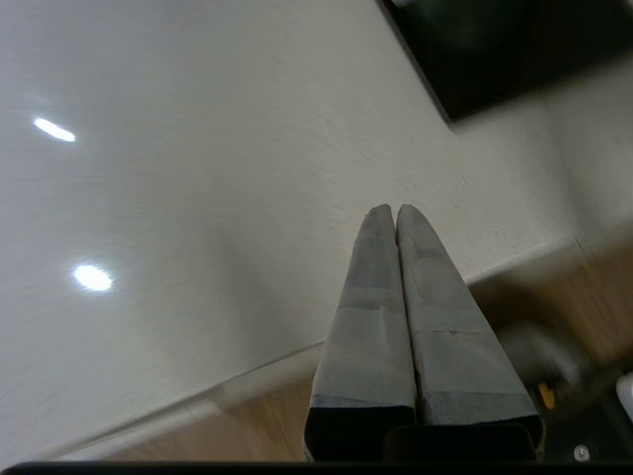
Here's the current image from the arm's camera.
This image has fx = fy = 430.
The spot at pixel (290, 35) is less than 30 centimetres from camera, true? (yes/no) No.
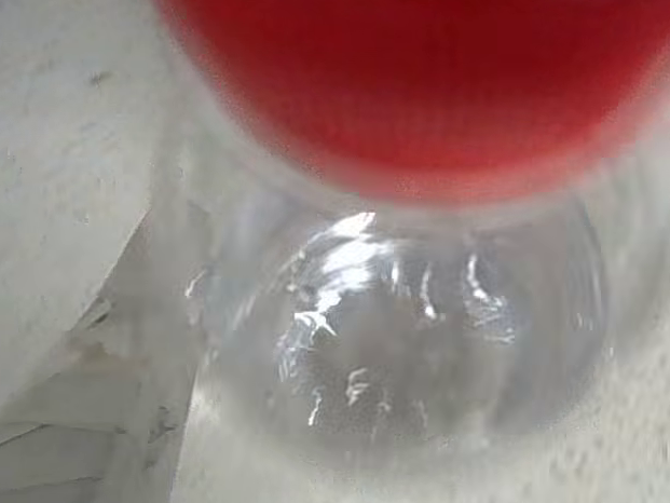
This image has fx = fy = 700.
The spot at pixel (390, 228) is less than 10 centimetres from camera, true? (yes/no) No.
